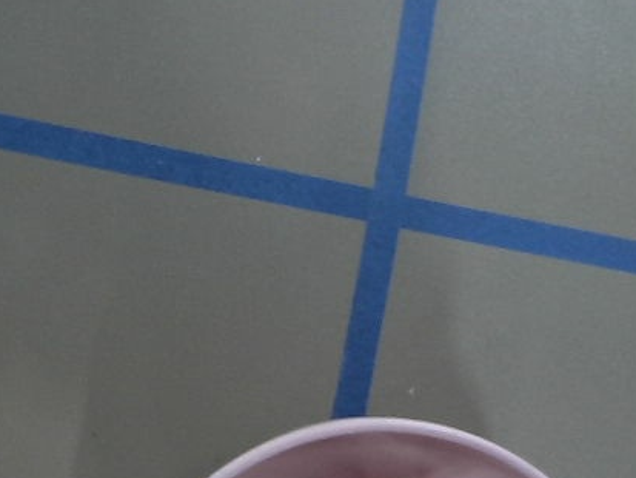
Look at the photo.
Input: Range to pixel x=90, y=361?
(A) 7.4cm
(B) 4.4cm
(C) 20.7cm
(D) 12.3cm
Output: C
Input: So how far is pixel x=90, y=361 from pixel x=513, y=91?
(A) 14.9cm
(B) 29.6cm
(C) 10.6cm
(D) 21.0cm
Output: A
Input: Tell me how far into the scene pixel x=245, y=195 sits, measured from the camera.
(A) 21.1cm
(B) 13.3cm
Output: A
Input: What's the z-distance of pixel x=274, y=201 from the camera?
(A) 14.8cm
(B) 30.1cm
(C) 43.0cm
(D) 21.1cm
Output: D
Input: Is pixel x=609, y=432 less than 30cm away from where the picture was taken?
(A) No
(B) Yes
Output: B
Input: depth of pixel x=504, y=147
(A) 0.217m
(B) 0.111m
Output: A
